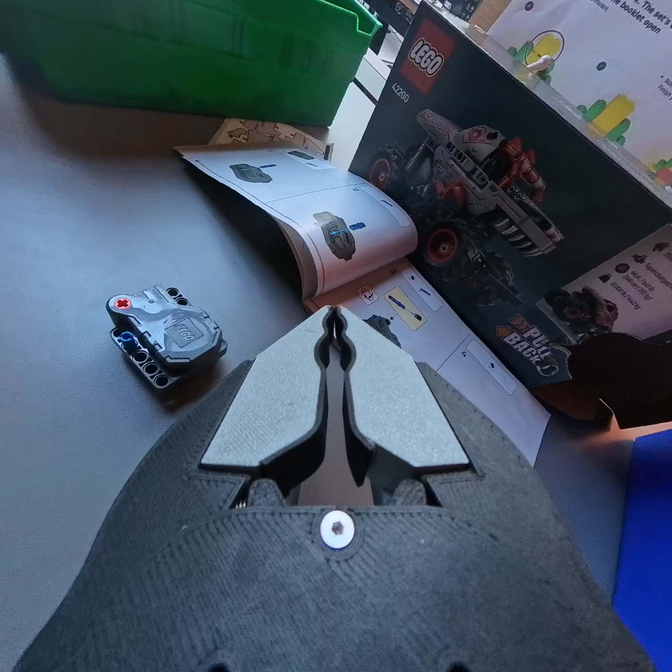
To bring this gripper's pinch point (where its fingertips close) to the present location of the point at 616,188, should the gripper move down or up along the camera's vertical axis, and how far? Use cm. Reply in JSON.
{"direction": "up", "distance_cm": 7.0}

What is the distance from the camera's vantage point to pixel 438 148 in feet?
0.695

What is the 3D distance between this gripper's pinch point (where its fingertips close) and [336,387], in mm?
56

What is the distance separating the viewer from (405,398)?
82 mm

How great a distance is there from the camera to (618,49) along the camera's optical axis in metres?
0.241

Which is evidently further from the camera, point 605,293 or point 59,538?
point 605,293

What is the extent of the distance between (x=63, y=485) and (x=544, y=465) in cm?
29.2

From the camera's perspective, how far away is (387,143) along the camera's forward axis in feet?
0.775

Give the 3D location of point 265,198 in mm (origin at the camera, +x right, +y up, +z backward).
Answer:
(-49, 95, -195)

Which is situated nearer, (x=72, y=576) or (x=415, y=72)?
(x=72, y=576)

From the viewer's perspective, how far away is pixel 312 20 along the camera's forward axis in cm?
24.1

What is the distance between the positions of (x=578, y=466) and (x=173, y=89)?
0.460 meters

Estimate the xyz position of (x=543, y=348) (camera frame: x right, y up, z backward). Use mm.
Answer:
(163, -10, -221)

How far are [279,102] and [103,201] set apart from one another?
0.210 meters

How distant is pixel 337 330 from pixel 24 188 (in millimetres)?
211

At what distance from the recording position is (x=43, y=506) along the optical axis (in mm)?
110

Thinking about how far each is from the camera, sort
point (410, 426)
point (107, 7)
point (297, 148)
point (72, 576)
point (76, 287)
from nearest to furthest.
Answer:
point (410, 426), point (72, 576), point (76, 287), point (107, 7), point (297, 148)

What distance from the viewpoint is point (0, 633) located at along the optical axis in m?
0.093

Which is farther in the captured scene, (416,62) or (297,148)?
(297,148)

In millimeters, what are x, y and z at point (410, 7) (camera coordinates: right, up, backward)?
(380, 1667, -1433)

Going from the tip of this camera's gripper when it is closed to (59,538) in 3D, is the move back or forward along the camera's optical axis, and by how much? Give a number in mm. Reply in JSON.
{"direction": "back", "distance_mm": 45}

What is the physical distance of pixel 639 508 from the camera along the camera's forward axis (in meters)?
0.218

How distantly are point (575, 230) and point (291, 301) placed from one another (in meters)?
0.191

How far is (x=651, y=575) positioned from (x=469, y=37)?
0.355 metres

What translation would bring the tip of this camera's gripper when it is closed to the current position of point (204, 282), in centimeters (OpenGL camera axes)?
(-8.5, 2.1, -3.1)

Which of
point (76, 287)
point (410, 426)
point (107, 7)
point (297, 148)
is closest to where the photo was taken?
point (410, 426)

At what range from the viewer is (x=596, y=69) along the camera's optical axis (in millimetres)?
249
